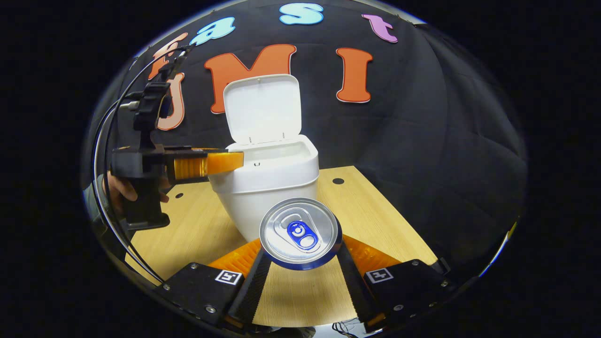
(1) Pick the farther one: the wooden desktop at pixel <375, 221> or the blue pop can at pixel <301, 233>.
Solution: The wooden desktop
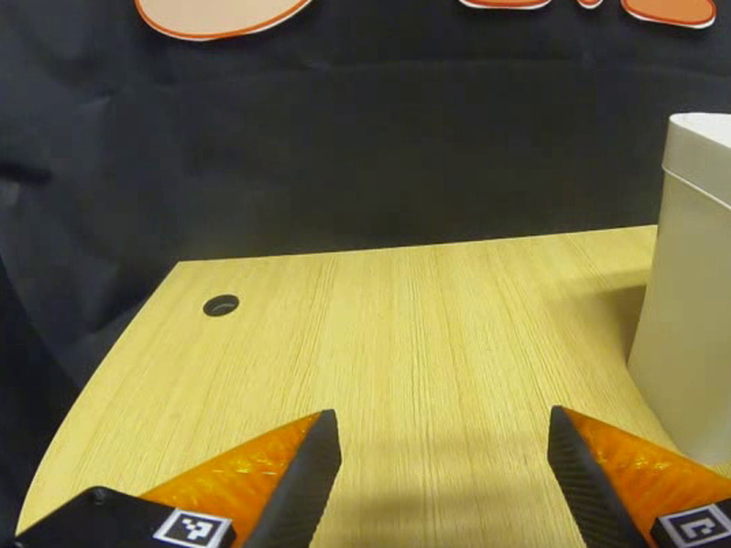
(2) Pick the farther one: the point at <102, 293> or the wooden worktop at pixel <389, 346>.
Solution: The point at <102, 293>
